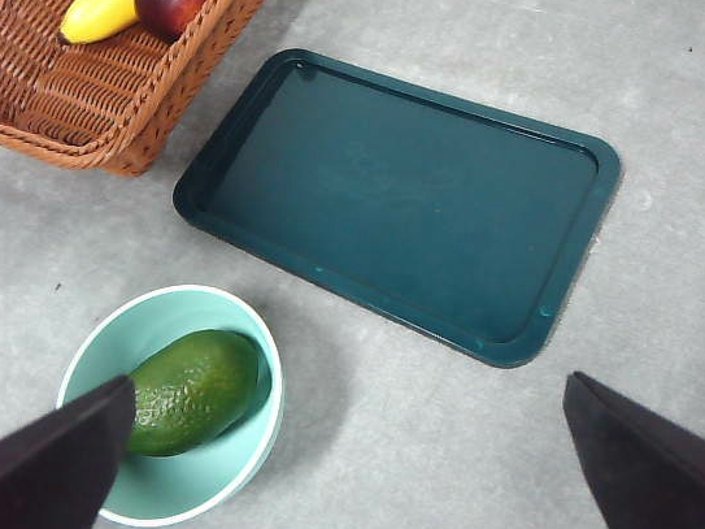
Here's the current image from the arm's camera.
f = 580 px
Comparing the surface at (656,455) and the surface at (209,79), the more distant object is the surface at (209,79).
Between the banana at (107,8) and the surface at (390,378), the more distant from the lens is the banana at (107,8).
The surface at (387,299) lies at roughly 35.0 centimeters from the camera.
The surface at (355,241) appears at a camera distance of 37.4 centimeters.
